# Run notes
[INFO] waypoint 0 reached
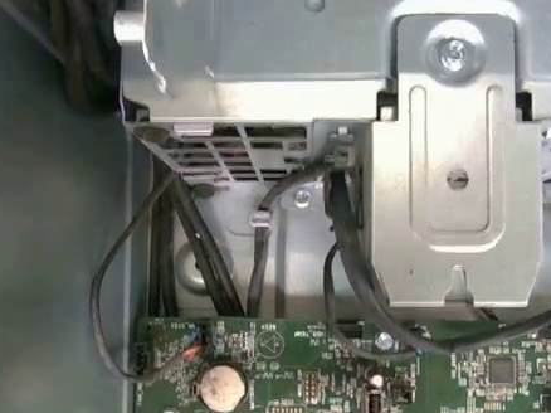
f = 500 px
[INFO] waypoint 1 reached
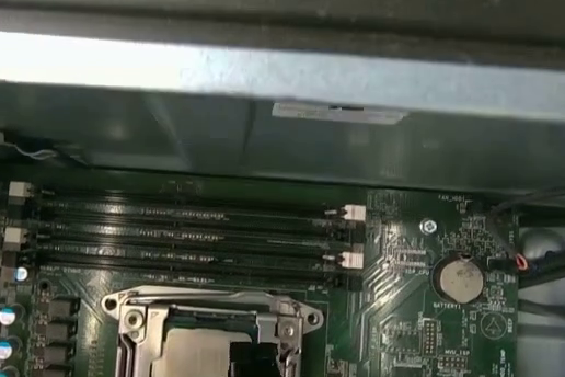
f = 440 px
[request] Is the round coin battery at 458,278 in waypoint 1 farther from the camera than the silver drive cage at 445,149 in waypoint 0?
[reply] yes
